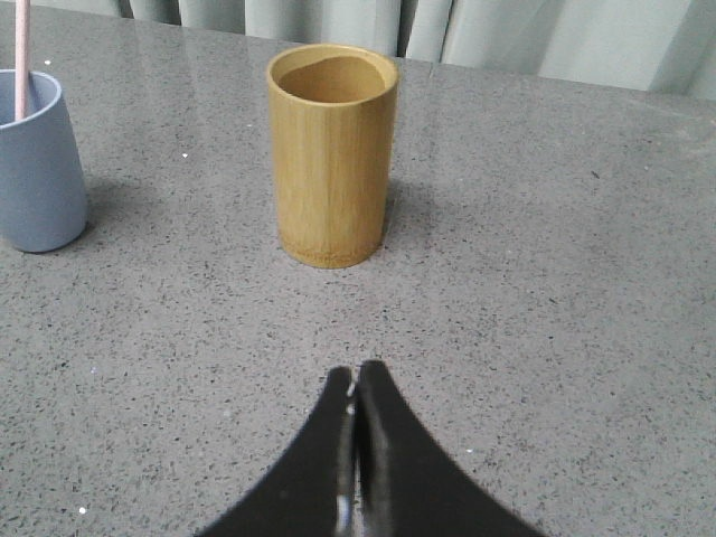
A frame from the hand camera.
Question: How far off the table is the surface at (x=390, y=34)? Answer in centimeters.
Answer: 2.1 cm.

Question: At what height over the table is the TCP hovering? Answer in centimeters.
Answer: 17.4 cm.

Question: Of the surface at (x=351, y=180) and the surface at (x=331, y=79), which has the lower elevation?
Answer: The surface at (x=351, y=180).

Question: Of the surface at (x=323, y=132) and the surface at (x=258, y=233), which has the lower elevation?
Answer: The surface at (x=258, y=233).

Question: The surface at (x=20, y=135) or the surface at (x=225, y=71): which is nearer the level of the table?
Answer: The surface at (x=225, y=71).

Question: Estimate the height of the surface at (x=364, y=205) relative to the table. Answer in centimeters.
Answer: 5.4 cm.

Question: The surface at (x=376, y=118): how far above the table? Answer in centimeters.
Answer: 11.6 cm.

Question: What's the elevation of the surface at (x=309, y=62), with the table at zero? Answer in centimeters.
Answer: 12.0 cm.

